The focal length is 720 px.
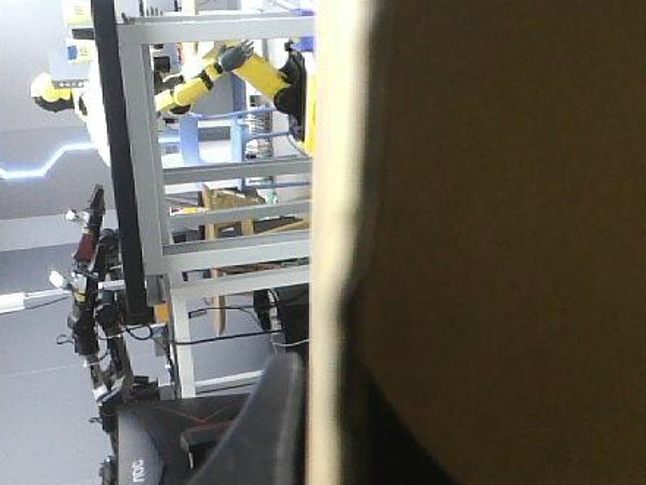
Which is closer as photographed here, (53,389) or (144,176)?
(144,176)

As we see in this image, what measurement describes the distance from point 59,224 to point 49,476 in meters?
2.55

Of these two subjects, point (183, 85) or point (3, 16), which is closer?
point (183, 85)

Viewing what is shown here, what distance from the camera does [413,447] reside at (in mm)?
87

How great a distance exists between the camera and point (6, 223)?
5938 mm

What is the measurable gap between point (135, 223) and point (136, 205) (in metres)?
0.05

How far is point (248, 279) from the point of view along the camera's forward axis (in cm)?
219.8

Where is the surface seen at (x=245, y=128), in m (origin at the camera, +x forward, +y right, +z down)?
(4.470, -0.483, -0.713)

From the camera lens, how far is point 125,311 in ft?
7.36

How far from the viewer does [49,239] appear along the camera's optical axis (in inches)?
239.77

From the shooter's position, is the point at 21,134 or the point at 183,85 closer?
the point at 183,85

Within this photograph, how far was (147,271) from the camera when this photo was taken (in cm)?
205.5

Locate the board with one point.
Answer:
(576, 195)

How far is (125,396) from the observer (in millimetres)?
2473

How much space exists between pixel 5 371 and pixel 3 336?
449 millimetres

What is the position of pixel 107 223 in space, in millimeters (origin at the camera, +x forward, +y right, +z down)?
(2587, -772, -69)

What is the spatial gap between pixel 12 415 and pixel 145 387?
2.23 metres

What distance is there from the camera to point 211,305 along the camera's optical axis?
2478 millimetres
